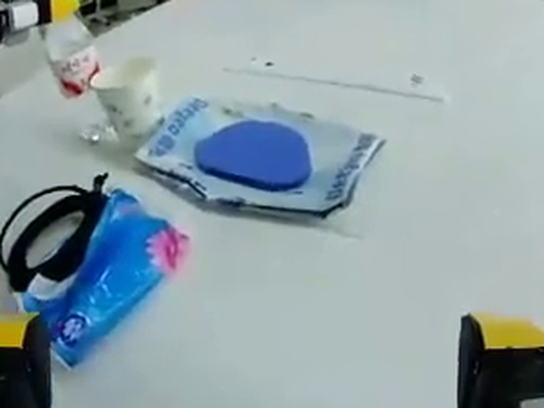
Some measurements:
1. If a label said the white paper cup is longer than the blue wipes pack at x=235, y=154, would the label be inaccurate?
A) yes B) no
A
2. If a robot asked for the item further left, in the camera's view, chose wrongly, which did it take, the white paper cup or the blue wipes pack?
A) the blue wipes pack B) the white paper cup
A
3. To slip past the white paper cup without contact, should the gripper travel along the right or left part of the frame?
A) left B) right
B
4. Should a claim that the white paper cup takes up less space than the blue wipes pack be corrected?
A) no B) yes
A
